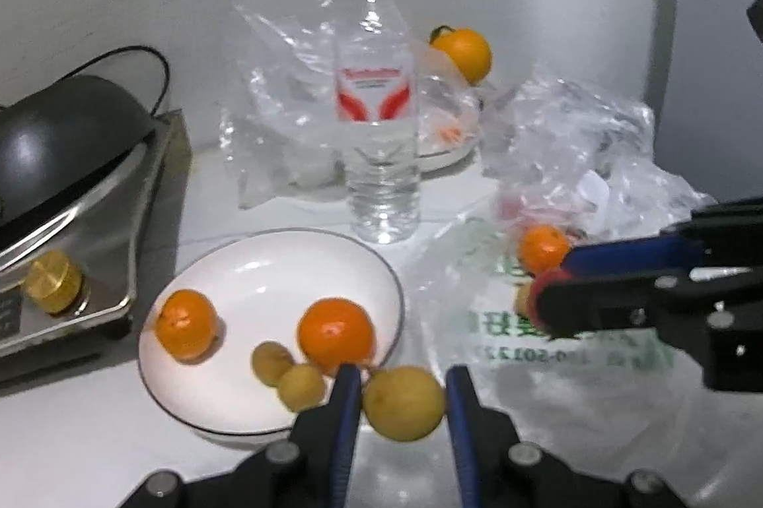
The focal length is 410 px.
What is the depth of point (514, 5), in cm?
57.9
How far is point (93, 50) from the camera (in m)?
0.397
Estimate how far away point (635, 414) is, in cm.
20.4
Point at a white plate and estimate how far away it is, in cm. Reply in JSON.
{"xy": [261, 281], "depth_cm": 29.5}
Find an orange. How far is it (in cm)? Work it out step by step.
Location: (335, 331)
Edge pixels: (299, 347), (370, 323)
Span in pixels = sqrt((370 - 299)^2 + (347 - 323)^2) = 75 px
Actual span ≈ 4.2 cm
Depth = focal length * actual span / span in pixels = 410 * 4.2 / 75 = 23.0 cm
